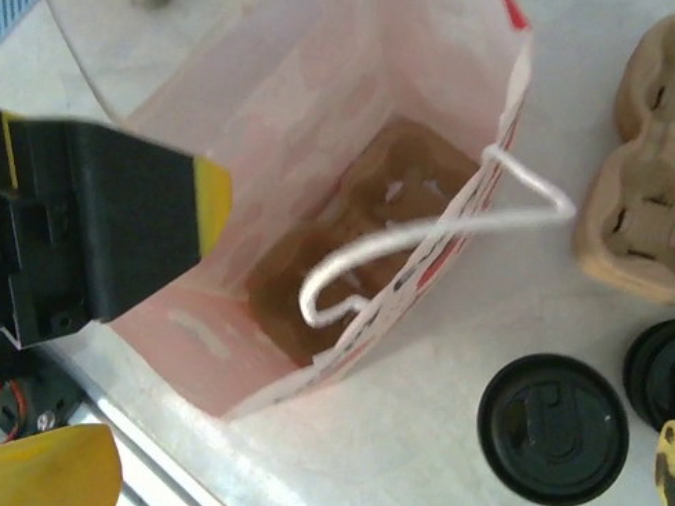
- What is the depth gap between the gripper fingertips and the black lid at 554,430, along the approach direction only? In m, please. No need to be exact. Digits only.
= 0.17
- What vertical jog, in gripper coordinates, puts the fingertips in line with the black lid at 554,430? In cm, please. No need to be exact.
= down 16
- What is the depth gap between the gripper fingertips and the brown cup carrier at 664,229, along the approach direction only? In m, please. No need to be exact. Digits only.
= 0.31
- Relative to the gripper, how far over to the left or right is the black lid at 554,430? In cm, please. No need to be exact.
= right 10
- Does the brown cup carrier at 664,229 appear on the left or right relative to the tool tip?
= right
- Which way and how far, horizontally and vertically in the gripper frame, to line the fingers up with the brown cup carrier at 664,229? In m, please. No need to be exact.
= right 0.22 and down 0.10
